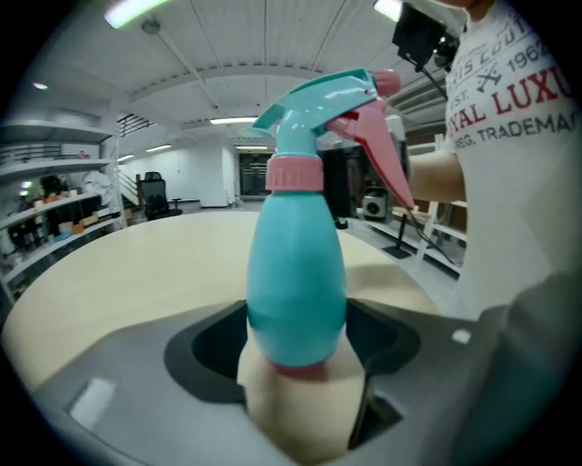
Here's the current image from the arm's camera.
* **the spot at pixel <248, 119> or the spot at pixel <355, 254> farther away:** the spot at pixel <248, 119>
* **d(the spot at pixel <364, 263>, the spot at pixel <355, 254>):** 0.043m
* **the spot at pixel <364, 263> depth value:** 0.285m
